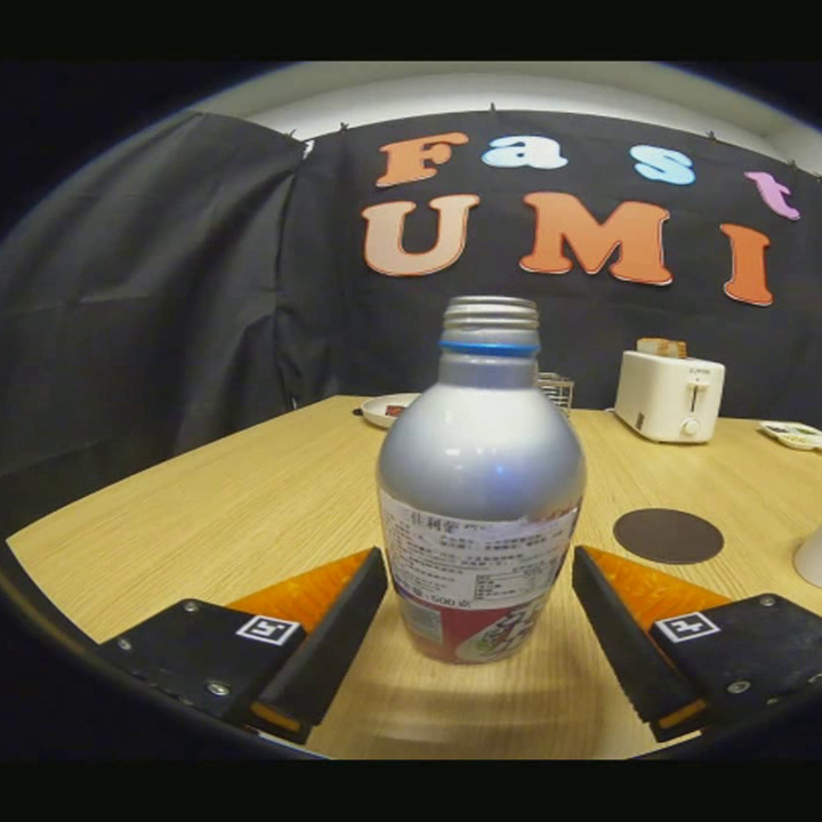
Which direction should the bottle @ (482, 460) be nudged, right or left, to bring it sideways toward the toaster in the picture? right
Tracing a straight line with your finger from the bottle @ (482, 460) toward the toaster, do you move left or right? right
